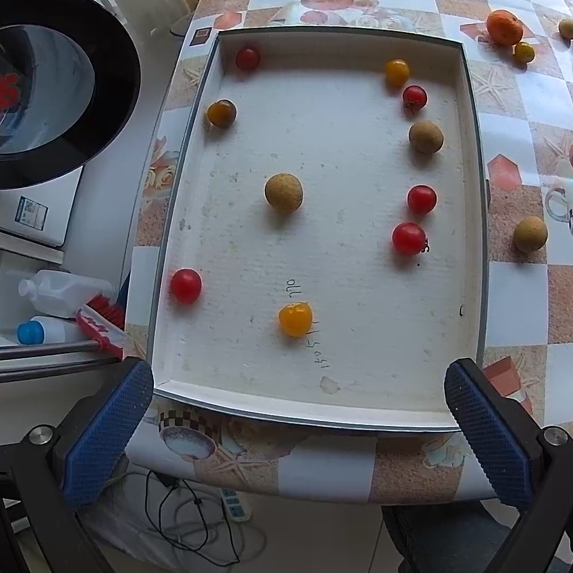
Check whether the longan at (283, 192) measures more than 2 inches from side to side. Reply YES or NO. NO
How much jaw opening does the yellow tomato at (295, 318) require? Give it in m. That'd be about 0.022 meters.
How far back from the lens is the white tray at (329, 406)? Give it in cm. Looks like 22.3 centimeters.
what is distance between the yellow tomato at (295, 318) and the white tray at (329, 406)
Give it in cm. About 6.6 centimeters, straight-line.
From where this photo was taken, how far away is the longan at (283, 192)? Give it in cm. Roughly 22.9 centimeters.
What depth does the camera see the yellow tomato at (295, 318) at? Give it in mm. Depth: 220 millimeters.
